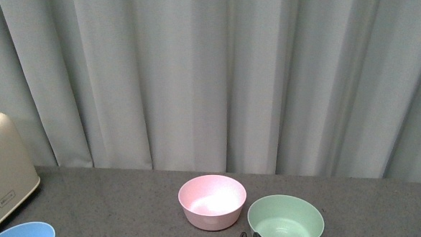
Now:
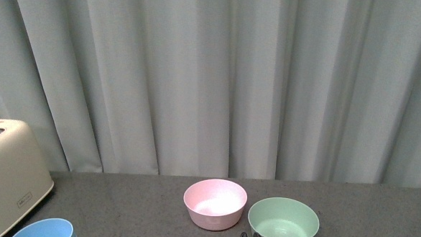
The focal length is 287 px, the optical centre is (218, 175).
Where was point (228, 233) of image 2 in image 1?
[226, 233]
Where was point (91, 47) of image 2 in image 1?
[76, 32]
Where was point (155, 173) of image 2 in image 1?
[149, 168]
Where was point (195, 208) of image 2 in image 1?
[190, 207]
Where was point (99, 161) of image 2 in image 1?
[89, 155]
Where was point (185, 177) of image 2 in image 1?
[180, 172]
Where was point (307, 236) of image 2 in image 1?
out of view
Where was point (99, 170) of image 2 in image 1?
[89, 165]
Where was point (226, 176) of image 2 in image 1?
[224, 171]
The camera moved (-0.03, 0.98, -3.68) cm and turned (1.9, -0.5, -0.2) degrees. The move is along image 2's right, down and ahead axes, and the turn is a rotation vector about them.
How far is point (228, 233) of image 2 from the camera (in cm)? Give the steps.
Match in image 1: (226, 233)
Lens distortion: small
With the camera's turn undone = (226, 233) rotated by (-1.9, 0.5, 0.2) degrees = (228, 243)
Parallax in y = 243 - 233 = 10 px
Pixels from centre = 243 - 175 = 68 px
Depth = (focal length * move down - pixels from centre * move ahead) / parallax = (287 * 0.98 - 68 * (-3.68)) / 10 = (281.26 - (-250.24)) / 10 = 531.5 / 10 = 53.1 cm
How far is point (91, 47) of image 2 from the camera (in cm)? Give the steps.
Match in image 1: (76, 32)
Lens distortion: small
With the camera's turn undone = (76, 32) rotated by (-1.9, 0.5, 0.2) degrees = (82, 44)
Parallax in x = 82 - 91 = -9 px, too small to triangulate
Estimated depth ~ 57.1 cm
